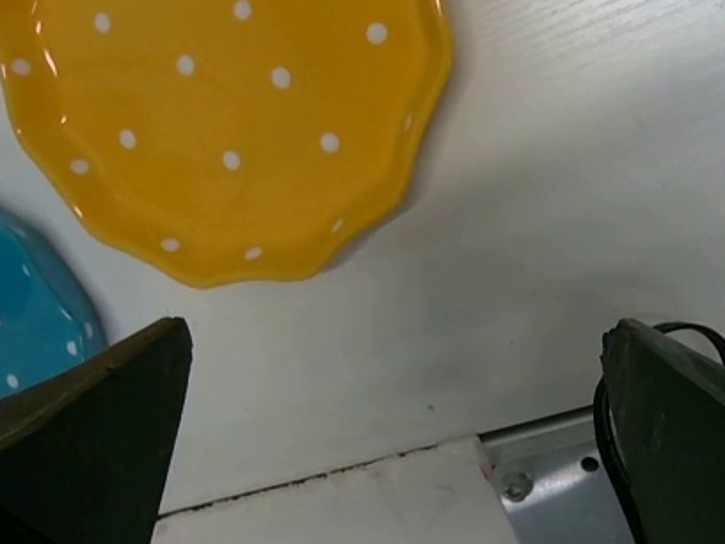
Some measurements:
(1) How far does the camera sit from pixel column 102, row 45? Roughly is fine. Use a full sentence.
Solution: The range from the camera to pixel column 102, row 45 is 283 mm.
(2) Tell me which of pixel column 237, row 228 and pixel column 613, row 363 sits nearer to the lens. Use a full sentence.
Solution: Of the two, pixel column 237, row 228 and pixel column 613, row 363, the one nearest the camera is pixel column 613, row 363.
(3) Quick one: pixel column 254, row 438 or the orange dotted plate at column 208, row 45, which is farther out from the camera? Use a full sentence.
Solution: For the orange dotted plate at column 208, row 45 versus pixel column 254, row 438, the deeper object is pixel column 254, row 438.
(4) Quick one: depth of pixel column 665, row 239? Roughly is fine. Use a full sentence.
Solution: The depth at pixel column 665, row 239 is 232 mm.
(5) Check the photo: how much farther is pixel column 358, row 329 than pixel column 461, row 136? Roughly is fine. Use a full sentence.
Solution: The depth of pixel column 358, row 329 exceeds that of pixel column 461, row 136 by 41 mm.
